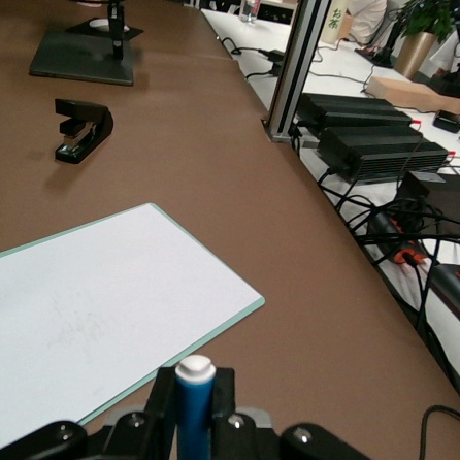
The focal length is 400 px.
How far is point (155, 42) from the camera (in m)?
1.180
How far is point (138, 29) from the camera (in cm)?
126.1
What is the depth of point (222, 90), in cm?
97.4
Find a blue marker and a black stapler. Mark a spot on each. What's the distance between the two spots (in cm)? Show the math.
Blue marker: at (195, 371), depth: about 14.2 cm
Black stapler: at (90, 124), depth: about 62.6 cm
Gap across the image: about 31.4 cm
Depth gap = 62.6 - 14.2 = 48.4 cm
Total distance = sqrt(gap across the image^2 + depth gap^2) = sqrt(31.4^2 + 48.4^2) = 57.7 cm
